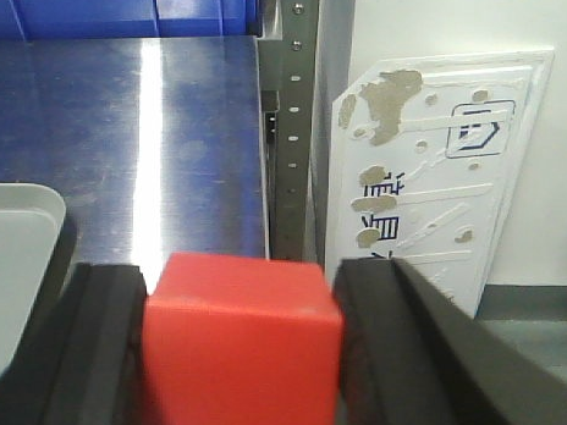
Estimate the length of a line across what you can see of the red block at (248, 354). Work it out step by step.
Physical span ≈ 3.1 cm
Opposite edges: (142, 351), (339, 358)
Span in the image = √((339 - 142)² + (358 - 351)²) = 197 px
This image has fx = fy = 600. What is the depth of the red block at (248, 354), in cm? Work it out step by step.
Distance = focal length × physical span / span in the image = 600 × 3.1 / 197 = 9.4 cm
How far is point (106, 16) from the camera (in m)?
0.610
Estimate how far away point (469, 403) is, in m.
0.074
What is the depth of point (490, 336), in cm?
8.4
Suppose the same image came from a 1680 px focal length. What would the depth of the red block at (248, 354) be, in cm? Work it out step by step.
Distance = focal length × physical span / span in the image = 1680 × 3.1 / 197 = 26.4 cm
